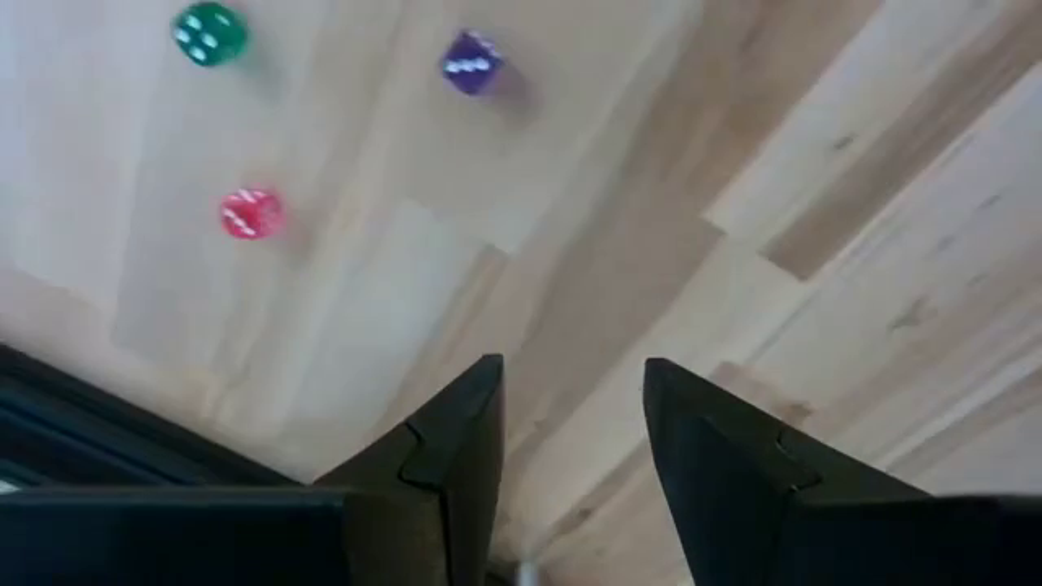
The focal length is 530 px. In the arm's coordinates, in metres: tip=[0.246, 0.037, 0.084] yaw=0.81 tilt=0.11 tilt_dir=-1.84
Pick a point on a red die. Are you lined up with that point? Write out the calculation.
Red die: pixel (251, 205)
Going straight down, the gripper lands at: (577, 257)
Offset right in the image: about -0.113 m
Offset up in the image: about 0.018 m
Image right, in the arm's axes = (cos(yaw), sin(yaw)) = (cos(0.81), sin(0.81)) = (0.689, 0.724)
Image up, in the arm's axes = (-sin(yaw), cos(yaw)) = (-0.724, 0.689)
Move = offset right * image right + offset up * image up = -0.113 * (0.689, 0.724) + 0.018 * (-0.724, 0.689) = (-0.091, -0.069) m
Target = tip + move = (0.246, 0.037) + (-0.091, -0.069) = (0.155, -0.032) m
Distance to move = sqrt((-0.091)^2 + (-0.069)^2) = 0.114 m
Lined up (within 0.02 m)? 0.114 >= 0.02, so no
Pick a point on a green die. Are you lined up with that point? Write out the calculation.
Green die: pixel (212, 34)
Going straight down, the gripper lands at: (577, 257)
Offset right in the image: about -0.109 m
Offset up in the image: about 0.071 m
Image right, in the arm's axes = (cos(yaw), sin(yaw)) = (cos(0.81), sin(0.81)) = (0.689, 0.724)
Image up, in the arm's axes = (-sin(yaw), cos(yaw)) = (-0.724, 0.689)
Move = offset right * image right + offset up * image up = -0.109 * (0.689, 0.724) + 0.071 * (-0.724, 0.689) = (-0.127, -0.030) m
Target = tip + move = (0.246, 0.037) + (-0.127, -0.030) = (0.119, 0.007) m
Distance to move = sqrt((-0.127)^2 + (-0.030)^2) = 0.130 m
Lined up (within 0.02 m)? 0.130 >= 0.02, so no
